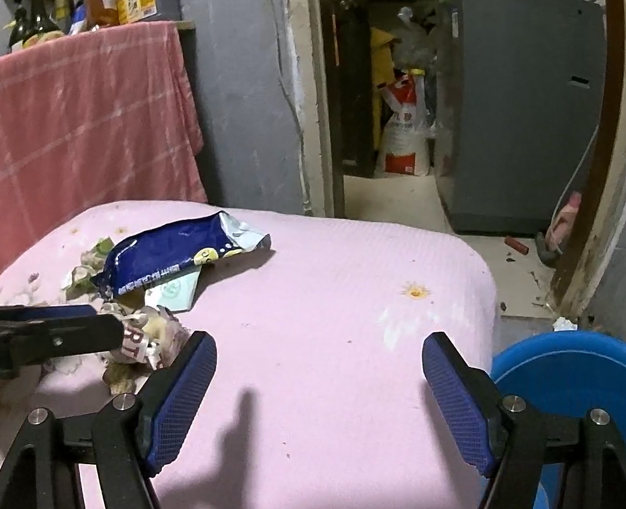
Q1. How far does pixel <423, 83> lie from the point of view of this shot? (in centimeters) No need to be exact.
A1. 129 cm

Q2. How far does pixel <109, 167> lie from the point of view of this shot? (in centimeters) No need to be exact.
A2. 43 cm

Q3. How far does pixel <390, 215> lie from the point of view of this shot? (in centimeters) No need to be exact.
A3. 125 cm

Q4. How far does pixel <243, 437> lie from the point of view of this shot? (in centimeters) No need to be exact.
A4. 13 cm

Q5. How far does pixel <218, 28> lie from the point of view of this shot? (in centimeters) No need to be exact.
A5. 54 cm

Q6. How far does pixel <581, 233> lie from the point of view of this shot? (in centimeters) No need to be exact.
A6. 64 cm

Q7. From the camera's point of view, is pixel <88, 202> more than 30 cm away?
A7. Yes

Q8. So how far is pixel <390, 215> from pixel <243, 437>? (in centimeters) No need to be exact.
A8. 119 cm

